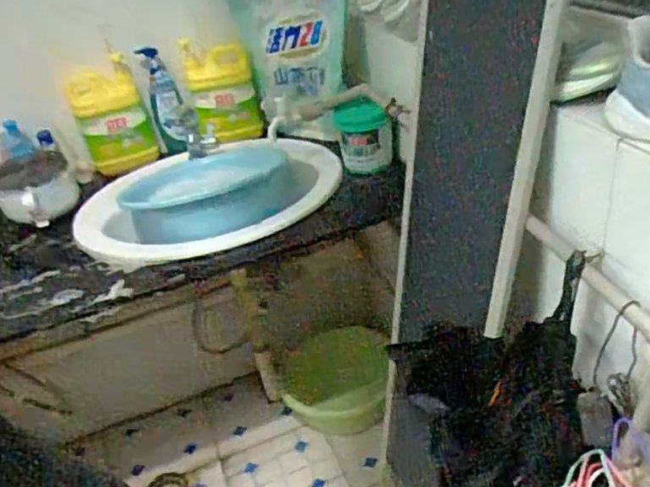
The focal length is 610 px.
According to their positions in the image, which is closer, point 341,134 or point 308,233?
point 308,233

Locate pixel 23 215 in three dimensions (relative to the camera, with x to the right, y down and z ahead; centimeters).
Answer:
(-59.7, -5.2, 129.2)

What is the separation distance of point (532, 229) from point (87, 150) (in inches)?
41.34

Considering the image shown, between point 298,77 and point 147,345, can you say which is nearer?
point 298,77

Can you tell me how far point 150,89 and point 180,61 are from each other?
0.095m

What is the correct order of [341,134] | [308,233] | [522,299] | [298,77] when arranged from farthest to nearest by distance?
[298,77]
[341,134]
[308,233]
[522,299]

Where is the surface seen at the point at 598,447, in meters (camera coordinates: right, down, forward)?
(0.352, 0.262, 0.734)

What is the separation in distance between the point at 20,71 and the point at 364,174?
78.4 cm

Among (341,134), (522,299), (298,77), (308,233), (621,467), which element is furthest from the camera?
(298,77)

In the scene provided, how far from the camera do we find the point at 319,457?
163.8 centimetres

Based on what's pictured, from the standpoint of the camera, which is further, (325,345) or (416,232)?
(325,345)

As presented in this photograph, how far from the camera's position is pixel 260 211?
1.176 meters

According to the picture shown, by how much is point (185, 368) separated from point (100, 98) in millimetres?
772

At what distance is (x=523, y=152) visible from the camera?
2.553 feet

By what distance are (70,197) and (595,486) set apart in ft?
3.646

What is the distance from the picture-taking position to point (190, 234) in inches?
47.65

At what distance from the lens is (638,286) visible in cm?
71.8

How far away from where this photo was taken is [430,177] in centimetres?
113.6

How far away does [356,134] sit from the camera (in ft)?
4.121

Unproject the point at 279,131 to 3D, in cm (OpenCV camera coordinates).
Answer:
(-10.1, -25.4, 144.7)

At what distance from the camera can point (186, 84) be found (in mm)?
1434

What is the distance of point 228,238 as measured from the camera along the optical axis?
1.126 meters

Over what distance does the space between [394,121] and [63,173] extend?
27.96 inches
